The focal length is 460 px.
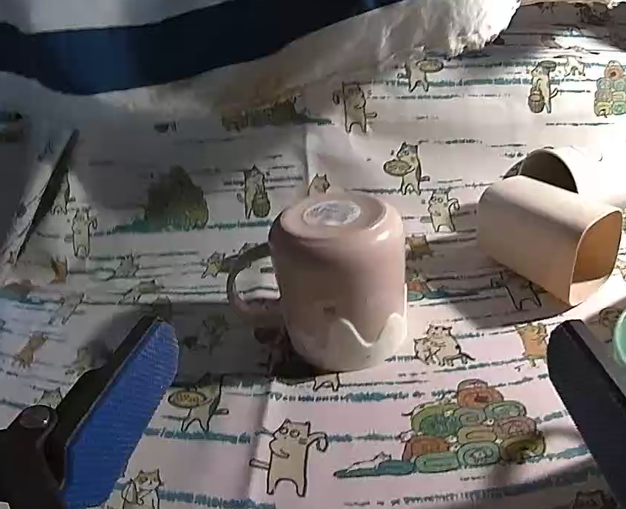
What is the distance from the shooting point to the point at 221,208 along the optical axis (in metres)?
0.47

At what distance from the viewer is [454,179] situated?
44.1 centimetres

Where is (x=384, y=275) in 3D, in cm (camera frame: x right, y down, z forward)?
(4.0, 1.2, 25.5)

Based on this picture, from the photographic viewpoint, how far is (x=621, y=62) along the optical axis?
37.4 cm

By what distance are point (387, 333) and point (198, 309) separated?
0.16 meters

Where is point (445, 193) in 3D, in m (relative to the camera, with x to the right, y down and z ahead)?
(0.134, -0.061, 0.442)

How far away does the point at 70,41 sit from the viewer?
0.34m

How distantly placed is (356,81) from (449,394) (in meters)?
0.30

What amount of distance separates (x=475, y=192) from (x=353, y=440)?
0.30m

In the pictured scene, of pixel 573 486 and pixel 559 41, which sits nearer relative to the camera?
pixel 573 486

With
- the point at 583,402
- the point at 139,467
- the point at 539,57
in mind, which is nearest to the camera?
the point at 583,402

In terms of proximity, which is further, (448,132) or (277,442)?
(448,132)

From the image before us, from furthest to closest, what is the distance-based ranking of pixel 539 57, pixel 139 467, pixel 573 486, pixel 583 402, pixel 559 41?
pixel 559 41, pixel 539 57, pixel 139 467, pixel 573 486, pixel 583 402

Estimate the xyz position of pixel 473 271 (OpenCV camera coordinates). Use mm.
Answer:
(130, 16, 355)

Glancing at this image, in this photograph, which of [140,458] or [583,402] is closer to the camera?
[583,402]

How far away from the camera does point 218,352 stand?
31.6 centimetres

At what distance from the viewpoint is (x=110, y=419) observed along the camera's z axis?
0.09 m

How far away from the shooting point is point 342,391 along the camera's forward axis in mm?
269

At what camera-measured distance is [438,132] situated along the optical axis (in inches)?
16.89

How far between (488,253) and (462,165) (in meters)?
0.12

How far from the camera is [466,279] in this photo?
1.136 feet

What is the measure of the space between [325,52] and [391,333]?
0.693ft

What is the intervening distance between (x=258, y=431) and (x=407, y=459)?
0.276ft
